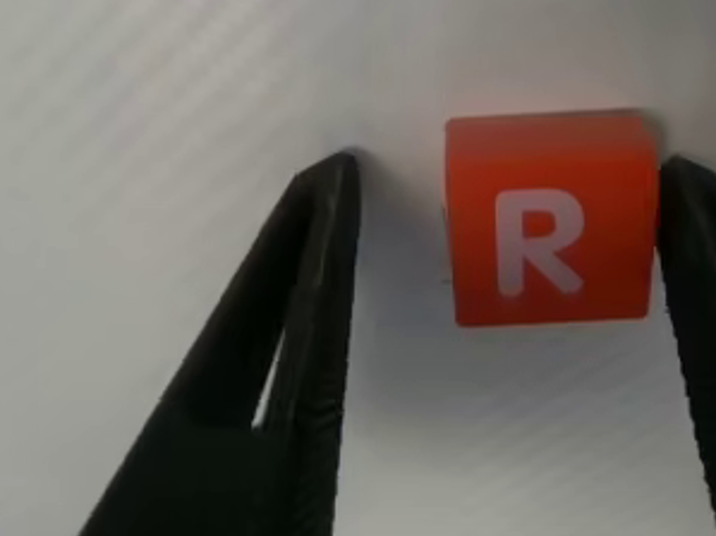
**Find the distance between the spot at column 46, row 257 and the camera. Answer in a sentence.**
The spot at column 46, row 257 has a depth from the camera of 5.4 inches.

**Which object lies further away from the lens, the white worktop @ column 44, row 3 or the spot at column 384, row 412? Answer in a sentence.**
Of the white worktop @ column 44, row 3 and the spot at column 384, row 412, the one sitting further away is the spot at column 384, row 412.

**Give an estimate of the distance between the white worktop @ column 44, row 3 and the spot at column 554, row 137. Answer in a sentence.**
The actual distance between the white worktop @ column 44, row 3 and the spot at column 554, row 137 is close to 3.0 inches.

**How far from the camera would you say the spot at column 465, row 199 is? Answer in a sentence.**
From the lens, the spot at column 465, row 199 is about 4.2 inches away.

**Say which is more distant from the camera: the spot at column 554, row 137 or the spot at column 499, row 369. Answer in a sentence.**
Of the spot at column 554, row 137 and the spot at column 499, row 369, the camera is farther from the spot at column 499, row 369.

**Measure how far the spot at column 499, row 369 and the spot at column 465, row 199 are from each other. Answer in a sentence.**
The 3D distance between the spot at column 499, row 369 and the spot at column 465, row 199 comes to 1.8 inches.

